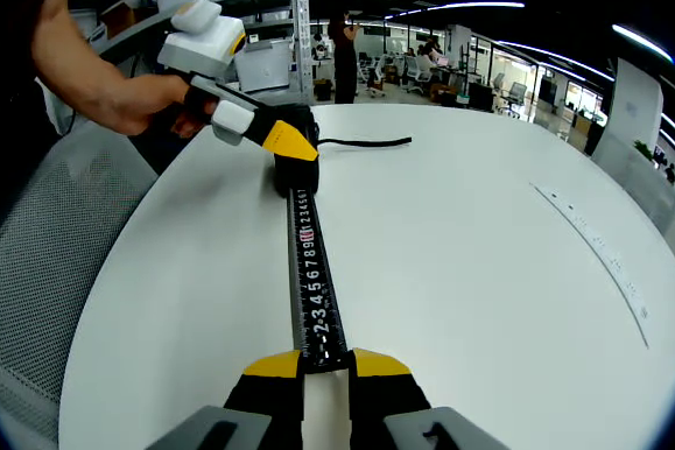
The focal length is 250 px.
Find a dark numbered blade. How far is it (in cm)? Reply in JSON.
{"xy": [318, 331], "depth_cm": 12.3}
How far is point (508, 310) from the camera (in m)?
0.140
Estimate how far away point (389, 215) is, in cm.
22.5
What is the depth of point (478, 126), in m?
0.468
